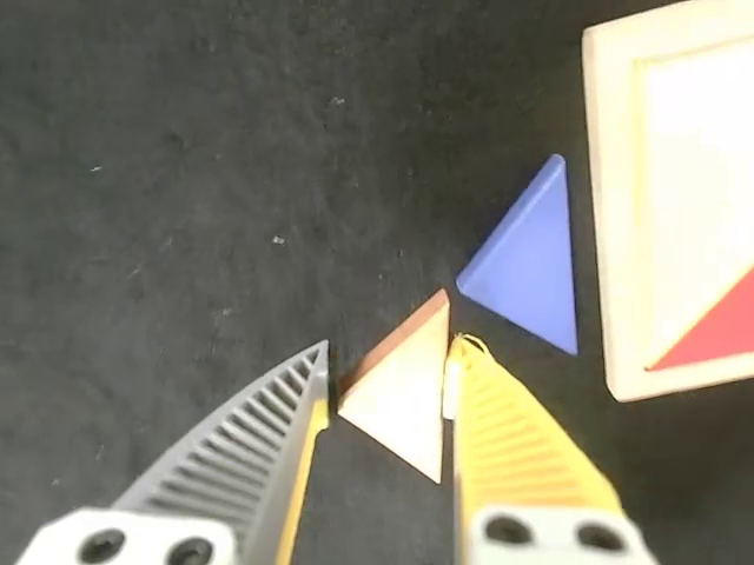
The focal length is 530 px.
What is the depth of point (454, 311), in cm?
17.1
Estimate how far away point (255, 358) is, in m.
0.178
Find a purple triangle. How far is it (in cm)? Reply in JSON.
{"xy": [529, 270], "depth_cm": 16.0}
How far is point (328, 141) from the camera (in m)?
0.147
